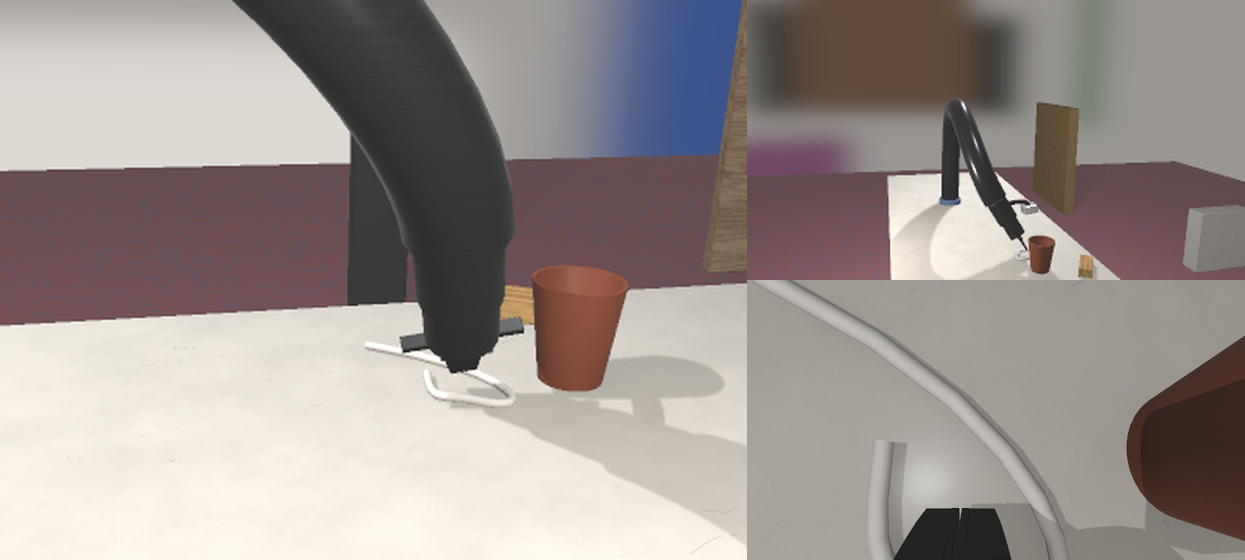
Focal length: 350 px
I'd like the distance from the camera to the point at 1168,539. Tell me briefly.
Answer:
13.3 centimetres or so.
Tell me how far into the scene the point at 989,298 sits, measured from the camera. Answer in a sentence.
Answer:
The point at 989,298 sits about 13.8 centimetres away.
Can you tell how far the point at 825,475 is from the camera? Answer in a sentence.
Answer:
It's about 11.5 centimetres away.
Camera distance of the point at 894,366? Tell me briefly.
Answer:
12.4 centimetres, roughly.
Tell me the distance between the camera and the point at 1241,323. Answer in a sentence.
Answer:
I'd say 15.9 centimetres.
